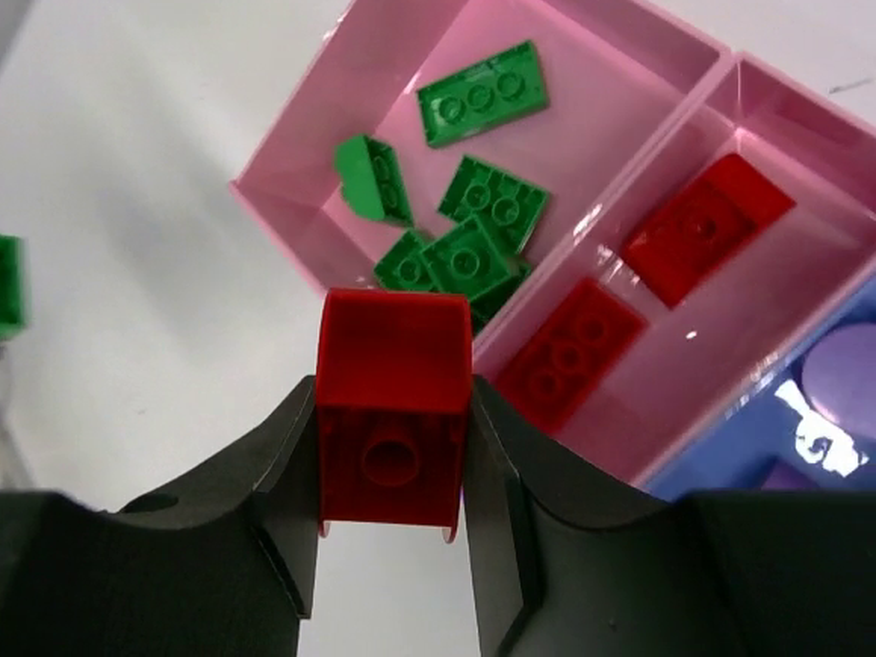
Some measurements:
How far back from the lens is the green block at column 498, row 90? 0.290 meters.
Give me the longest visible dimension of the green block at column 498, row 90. 0.065 meters.
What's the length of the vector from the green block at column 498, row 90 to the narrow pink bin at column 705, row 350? 0.154 meters.
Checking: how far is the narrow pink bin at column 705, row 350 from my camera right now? 0.252 meters.
